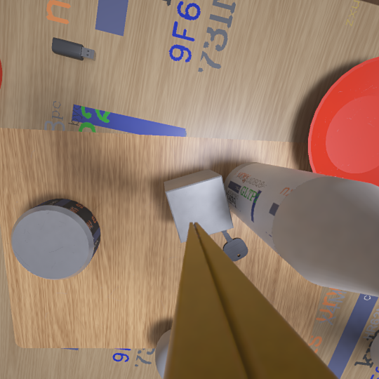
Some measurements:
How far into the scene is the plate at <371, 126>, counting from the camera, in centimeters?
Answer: Around 25.8 cm.
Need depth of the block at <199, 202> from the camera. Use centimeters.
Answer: Around 19.5 cm.
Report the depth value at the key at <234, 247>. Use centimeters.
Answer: Around 26.7 cm.
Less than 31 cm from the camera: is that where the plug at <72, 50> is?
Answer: Yes.
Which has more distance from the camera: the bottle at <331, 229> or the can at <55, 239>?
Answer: The can.
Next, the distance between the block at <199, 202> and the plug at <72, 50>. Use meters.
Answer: Around 0.189 m.
